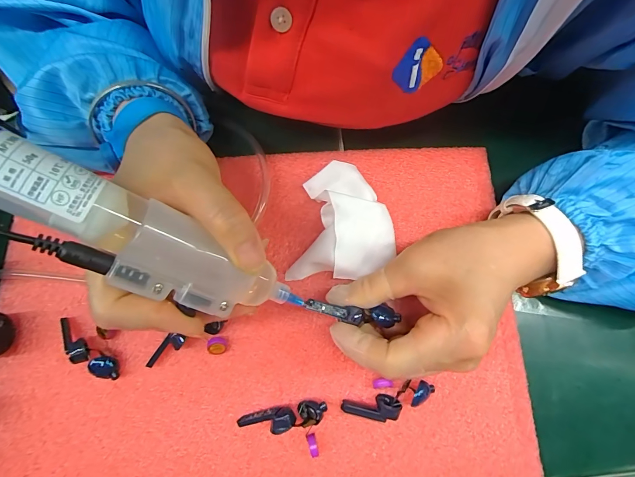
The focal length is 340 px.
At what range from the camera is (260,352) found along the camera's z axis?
22.2 cm

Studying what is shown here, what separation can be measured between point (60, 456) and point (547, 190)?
33.8 centimetres

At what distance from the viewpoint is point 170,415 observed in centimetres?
21.2

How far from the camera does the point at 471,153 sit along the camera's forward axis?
0.845ft

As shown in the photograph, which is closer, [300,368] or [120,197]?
[120,197]

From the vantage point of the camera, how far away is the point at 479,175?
0.253 m

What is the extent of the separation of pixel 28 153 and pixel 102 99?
0.344ft

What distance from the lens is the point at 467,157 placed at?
0.257 meters

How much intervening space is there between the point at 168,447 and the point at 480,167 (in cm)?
28.3

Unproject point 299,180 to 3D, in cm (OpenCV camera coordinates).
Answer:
(-1.4, -4.3, 25.2)

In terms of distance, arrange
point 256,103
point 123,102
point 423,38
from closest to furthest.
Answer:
point 423,38 < point 123,102 < point 256,103

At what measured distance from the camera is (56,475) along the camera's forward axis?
201 mm

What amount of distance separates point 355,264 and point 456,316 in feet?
0.244

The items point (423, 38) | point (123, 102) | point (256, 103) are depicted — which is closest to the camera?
point (423, 38)

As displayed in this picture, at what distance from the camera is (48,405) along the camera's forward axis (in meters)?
0.213

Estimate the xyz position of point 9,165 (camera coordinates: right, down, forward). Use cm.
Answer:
(-10.1, -2.4, 11.2)

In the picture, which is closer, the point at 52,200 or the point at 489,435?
the point at 52,200

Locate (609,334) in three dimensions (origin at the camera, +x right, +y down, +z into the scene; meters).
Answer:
(0.202, 0.066, 0.235)

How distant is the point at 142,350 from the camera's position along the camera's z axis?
222mm

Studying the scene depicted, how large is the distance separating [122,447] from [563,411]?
278 millimetres

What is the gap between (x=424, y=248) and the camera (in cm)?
18.4

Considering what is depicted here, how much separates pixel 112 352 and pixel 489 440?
9.56 inches
